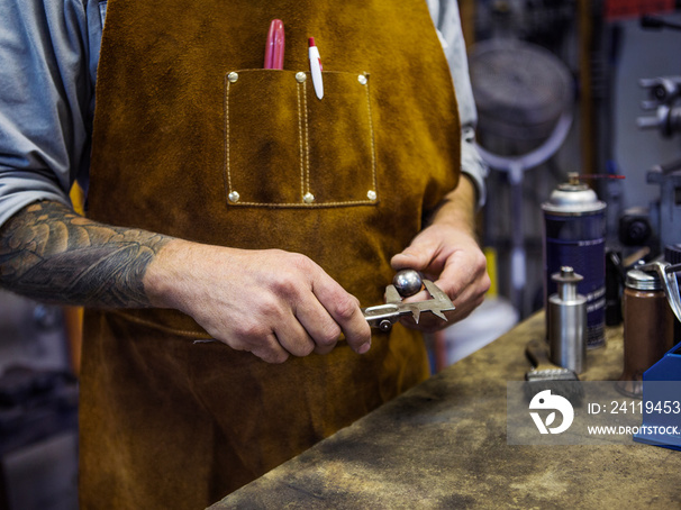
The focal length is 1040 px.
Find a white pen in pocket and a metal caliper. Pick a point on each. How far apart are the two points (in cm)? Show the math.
White pen in pocket: pixel (316, 67), depth: about 106.0 cm
Metal caliper: pixel (401, 308), depth: about 99.8 cm
Offset in the image plane: about 25.5 cm
Depth offset = 106.0 - 99.8 = 6.2 cm
Total distance = sqrt(offset in the image plane^2 + depth offset^2) = sqrt(25.5^2 + 6.2^2) = 26.2 cm
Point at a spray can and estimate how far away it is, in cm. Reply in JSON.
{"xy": [578, 247], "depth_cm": 120.2}
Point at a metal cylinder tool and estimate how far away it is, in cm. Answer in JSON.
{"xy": [568, 321], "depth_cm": 114.2}
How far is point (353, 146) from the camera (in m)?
1.093
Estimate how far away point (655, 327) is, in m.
1.064
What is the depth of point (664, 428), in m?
0.978
